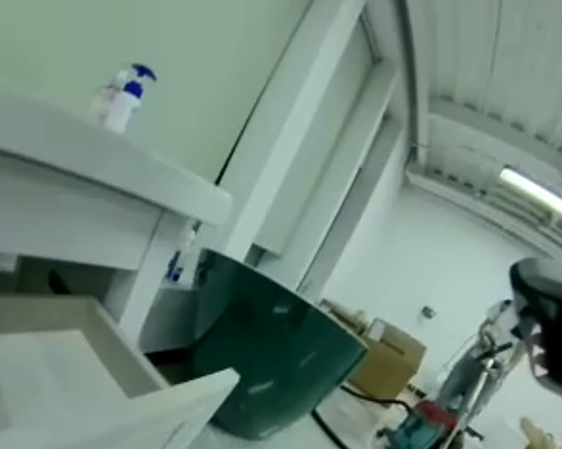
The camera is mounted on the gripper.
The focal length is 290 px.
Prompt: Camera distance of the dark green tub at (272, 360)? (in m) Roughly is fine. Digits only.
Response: 0.8

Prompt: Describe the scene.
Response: A tilted view shows a white table with an open drawer and a pump bottle with a blue top standing on it. Next to the table is a dark green bin. Behind it are a cardboard box, a machine with red and teal parts, and a white wall under a lit ceiling light.

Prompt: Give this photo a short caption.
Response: Open drawer beside a green bin

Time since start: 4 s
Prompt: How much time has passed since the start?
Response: 4 s

